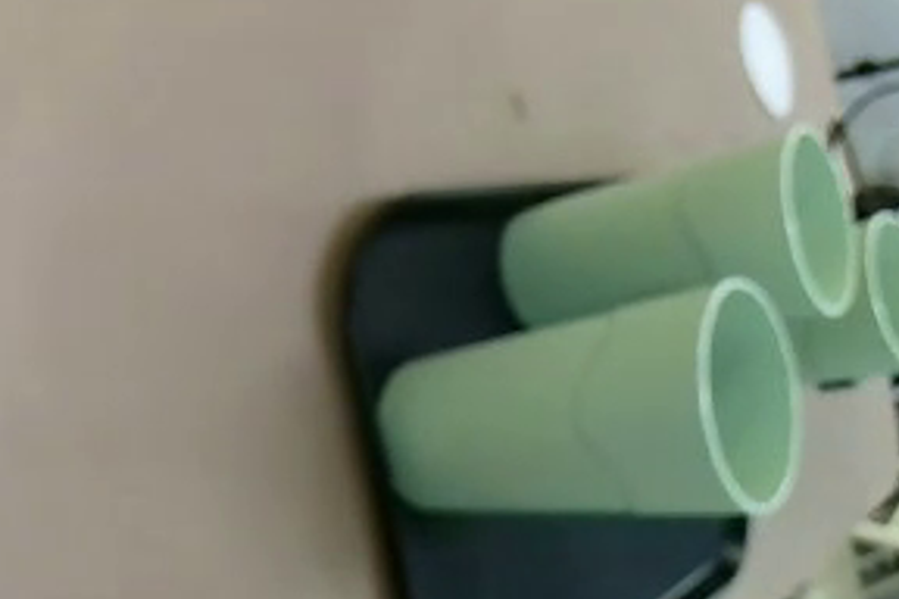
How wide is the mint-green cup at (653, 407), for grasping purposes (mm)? About 73 millimetres
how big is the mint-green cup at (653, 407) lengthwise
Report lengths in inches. About 7 inches
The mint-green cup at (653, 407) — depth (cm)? About 39 centimetres
